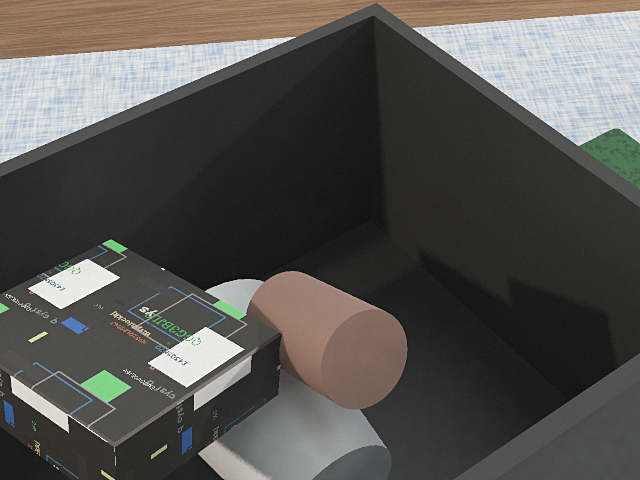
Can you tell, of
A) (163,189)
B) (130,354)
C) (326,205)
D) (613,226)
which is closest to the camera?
(130,354)

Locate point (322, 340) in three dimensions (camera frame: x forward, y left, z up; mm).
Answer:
(332, -1, -31)

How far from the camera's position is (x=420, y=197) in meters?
0.472

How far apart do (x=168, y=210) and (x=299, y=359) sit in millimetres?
119

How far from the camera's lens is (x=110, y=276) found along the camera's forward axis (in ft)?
1.211

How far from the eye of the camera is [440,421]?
0.437 m

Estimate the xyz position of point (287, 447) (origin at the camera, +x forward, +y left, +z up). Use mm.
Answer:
(363, 11, -70)

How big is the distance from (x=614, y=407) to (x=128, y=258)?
0.174 m

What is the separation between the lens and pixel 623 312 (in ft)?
1.271

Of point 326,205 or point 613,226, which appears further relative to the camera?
point 326,205

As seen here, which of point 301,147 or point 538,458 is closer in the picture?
point 538,458

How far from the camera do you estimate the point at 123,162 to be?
404 mm

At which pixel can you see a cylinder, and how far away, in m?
(332, 339), 0.330 m

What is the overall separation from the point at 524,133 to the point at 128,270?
0.151 meters

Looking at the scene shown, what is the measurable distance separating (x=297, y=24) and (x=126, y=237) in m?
1.388

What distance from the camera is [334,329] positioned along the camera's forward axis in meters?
0.330

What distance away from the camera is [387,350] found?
343 millimetres

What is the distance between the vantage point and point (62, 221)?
40.3 cm
